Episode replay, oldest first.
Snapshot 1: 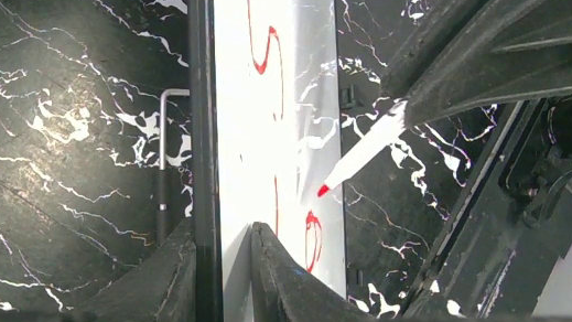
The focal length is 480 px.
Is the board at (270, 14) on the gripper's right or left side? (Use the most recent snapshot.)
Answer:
It's right for the board at (270, 14).
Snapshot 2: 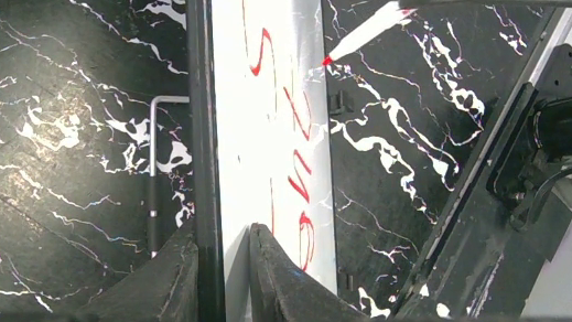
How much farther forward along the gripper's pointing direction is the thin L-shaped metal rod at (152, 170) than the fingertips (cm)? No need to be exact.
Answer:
About 16 cm.
